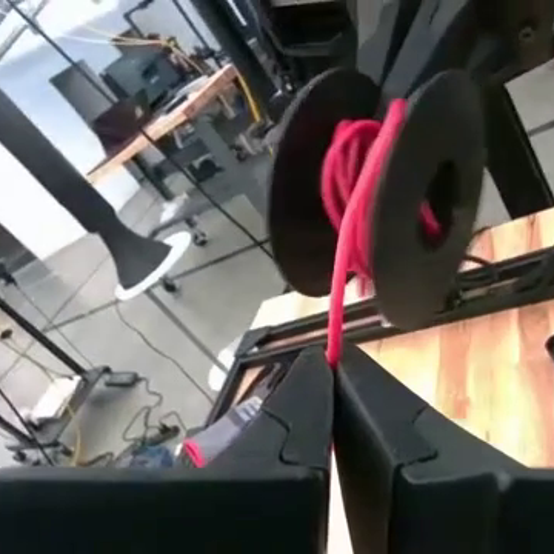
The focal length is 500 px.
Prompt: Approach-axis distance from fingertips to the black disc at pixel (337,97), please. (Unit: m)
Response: 0.052 meters.

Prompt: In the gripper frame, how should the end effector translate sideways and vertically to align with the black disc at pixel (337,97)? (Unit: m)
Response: Right by 0.003 meters, up by 0.056 meters.

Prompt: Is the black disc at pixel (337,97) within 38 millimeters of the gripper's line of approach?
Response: No.

